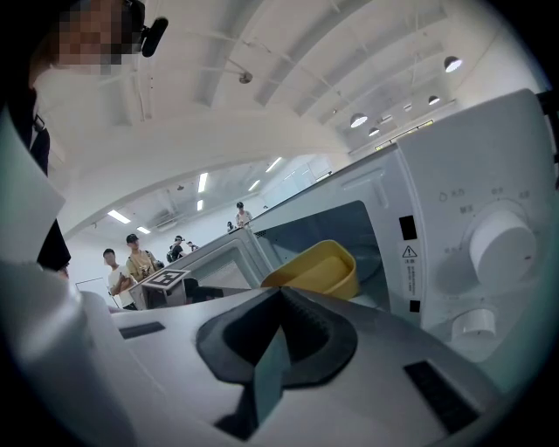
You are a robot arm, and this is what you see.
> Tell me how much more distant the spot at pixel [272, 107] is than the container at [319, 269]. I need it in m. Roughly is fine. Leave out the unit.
2.8
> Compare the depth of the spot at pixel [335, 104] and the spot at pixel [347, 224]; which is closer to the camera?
spot at pixel [347, 224]
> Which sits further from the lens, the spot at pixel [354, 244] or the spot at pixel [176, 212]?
spot at pixel [176, 212]
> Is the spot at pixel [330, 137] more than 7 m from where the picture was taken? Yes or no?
no
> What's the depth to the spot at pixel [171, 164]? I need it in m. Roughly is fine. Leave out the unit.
1.5
